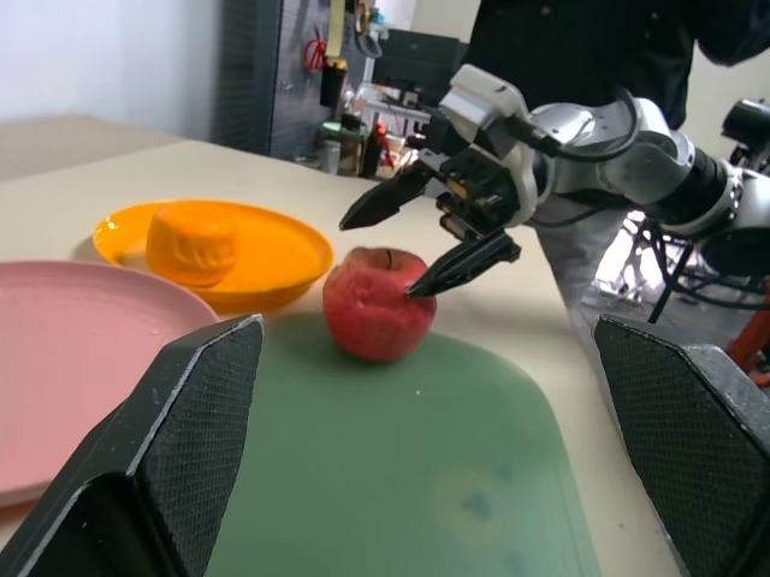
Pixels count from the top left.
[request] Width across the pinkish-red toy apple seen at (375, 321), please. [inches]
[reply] 3.0
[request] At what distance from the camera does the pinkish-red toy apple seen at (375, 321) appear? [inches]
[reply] 12.0
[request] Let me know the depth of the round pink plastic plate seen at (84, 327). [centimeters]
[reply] 29.6
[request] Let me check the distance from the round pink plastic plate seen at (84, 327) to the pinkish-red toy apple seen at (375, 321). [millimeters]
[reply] 183
